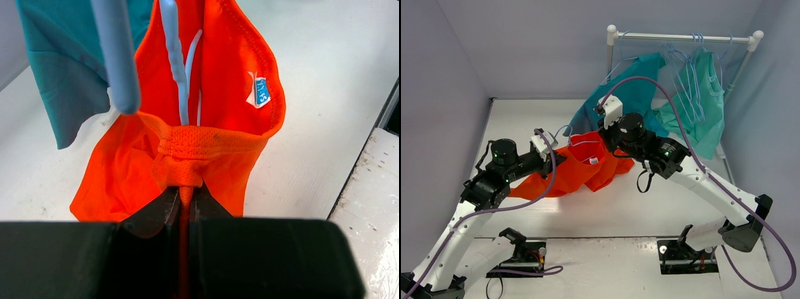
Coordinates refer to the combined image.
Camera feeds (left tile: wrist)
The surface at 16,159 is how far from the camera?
The surface at 16,159 lies at roughly 0.479 meters from the camera.
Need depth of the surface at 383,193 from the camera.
Looking through the camera, the surface at 383,193 is about 0.405 meters away.
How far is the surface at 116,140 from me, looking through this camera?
The surface at 116,140 appears at a camera distance of 0.461 meters.
